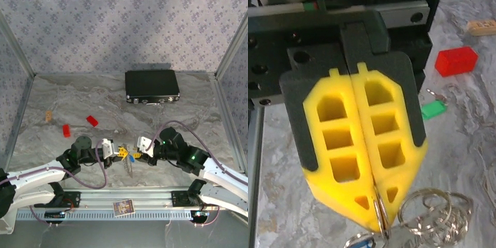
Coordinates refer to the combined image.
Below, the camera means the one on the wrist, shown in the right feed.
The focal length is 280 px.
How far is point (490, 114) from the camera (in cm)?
41.5
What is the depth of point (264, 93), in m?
0.133
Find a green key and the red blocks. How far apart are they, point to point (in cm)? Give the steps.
Green key: at (433, 111), depth ≈ 39.8 cm
Red blocks: at (456, 60), depth ≈ 43.2 cm
Offset in the image plane ≈ 9.5 cm
Depth offset = 43.2 − 39.8 = 3.4 cm
Distance = √(offset in the image plane² + depth offset²) = √(9.5² + 3.4²) = 10.1 cm
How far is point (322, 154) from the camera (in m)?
0.104
